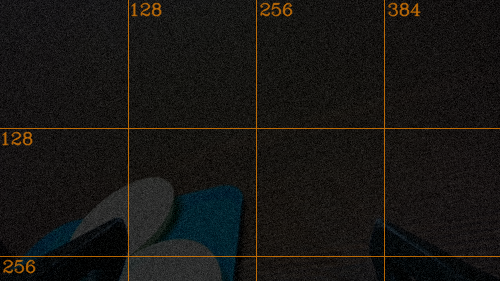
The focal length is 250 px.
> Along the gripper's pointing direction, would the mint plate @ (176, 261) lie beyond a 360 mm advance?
No.
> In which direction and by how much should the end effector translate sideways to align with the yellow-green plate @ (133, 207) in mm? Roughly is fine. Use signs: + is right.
-215
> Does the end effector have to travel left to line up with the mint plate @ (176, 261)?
Yes.
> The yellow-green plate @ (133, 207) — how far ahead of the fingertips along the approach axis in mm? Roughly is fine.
304
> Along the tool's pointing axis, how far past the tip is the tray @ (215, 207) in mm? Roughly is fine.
258
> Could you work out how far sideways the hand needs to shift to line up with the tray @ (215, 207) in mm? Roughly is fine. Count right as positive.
-55
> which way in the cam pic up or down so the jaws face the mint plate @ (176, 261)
down
